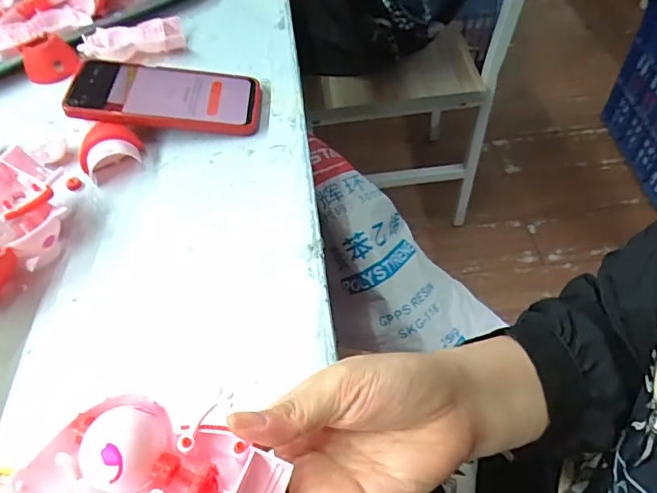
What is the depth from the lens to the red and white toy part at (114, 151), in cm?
43.0
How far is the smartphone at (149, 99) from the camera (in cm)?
45.8
